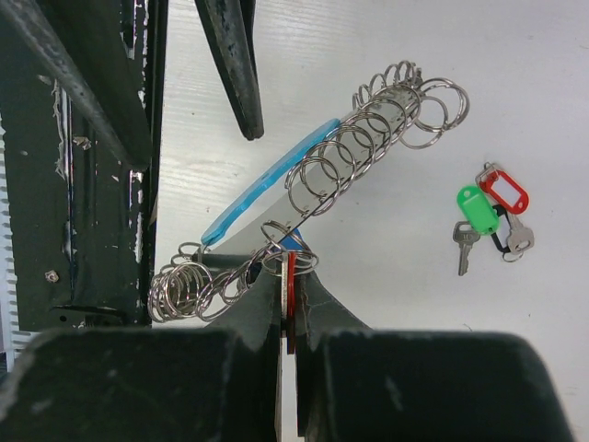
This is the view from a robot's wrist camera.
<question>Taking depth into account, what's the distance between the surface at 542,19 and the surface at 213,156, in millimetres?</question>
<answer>The real-world distance between the surface at 542,19 and the surface at 213,156 is approximately 279 mm.</answer>
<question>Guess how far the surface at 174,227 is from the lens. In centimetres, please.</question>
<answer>Relative to the camera, the surface at 174,227 sits at a depth of 31.8 cm.</answer>
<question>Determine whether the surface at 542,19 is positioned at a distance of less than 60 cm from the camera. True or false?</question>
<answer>True</answer>
